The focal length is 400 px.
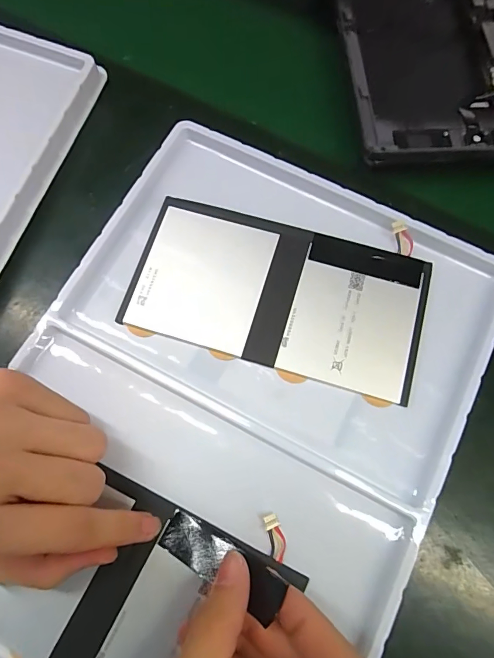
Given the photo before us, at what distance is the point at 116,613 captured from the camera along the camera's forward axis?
0.629 ft

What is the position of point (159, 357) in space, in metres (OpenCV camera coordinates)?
(-0.052, 0.017, 0.236)

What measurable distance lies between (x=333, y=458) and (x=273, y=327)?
0.266 ft

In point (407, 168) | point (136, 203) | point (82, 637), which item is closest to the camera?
point (82, 637)

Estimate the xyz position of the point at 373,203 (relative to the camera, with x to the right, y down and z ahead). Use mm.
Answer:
(81, -80, 258)

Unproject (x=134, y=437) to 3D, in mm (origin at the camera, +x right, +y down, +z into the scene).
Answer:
(-64, 61, 224)

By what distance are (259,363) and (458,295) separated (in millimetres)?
127

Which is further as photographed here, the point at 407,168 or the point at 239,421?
the point at 407,168

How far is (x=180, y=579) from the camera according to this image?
0.650 ft

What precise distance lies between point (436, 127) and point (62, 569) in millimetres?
355

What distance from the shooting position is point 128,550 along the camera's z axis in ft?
0.654

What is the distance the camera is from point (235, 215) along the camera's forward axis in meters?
0.262

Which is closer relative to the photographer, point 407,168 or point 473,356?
point 473,356

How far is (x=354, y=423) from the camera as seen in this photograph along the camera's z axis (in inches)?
8.90

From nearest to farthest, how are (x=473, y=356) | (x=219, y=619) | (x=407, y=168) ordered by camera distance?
(x=219, y=619) < (x=473, y=356) < (x=407, y=168)

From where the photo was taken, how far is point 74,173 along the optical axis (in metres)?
0.289

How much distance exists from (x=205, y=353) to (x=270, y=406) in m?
0.049

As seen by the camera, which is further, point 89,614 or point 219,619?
point 89,614

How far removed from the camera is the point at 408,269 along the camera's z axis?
0.825 ft

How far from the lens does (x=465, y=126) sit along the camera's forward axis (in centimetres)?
29.5

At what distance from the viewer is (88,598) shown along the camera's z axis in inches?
7.67

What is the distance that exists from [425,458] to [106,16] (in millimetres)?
838
